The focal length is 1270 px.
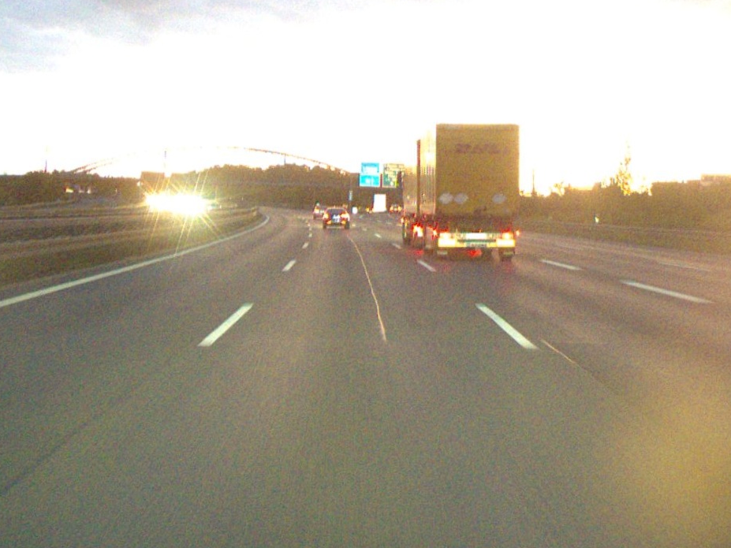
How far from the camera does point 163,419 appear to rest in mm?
9431

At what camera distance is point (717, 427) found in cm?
908

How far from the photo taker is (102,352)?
45.0 ft

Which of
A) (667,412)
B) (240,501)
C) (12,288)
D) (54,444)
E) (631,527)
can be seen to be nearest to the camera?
(631,527)

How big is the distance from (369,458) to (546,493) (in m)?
1.31

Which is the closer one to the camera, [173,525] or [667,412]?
[173,525]

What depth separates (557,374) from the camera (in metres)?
11.9

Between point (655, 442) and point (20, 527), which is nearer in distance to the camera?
point (20, 527)

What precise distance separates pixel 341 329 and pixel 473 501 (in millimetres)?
9450

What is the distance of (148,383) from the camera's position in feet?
36.9

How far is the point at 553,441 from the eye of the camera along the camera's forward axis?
848 cm

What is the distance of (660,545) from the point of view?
19.2 feet

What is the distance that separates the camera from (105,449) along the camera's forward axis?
8209 millimetres

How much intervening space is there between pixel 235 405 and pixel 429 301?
11.2 m

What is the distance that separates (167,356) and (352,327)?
367 centimetres

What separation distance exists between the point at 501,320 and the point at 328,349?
4.06m

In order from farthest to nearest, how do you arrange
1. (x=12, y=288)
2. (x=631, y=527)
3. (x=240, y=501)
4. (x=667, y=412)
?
(x=12, y=288) > (x=667, y=412) > (x=240, y=501) > (x=631, y=527)

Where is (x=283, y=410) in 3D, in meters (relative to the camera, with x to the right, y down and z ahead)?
(-0.63, 1.01, 9.95)

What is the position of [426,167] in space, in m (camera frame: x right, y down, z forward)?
(2.05, -3.40, 42.56)

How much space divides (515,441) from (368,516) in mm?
2358

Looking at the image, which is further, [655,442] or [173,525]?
[655,442]

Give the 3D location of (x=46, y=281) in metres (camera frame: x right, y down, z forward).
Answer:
(-6.56, 0.15, 26.40)

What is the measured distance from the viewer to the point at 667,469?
7.57 metres
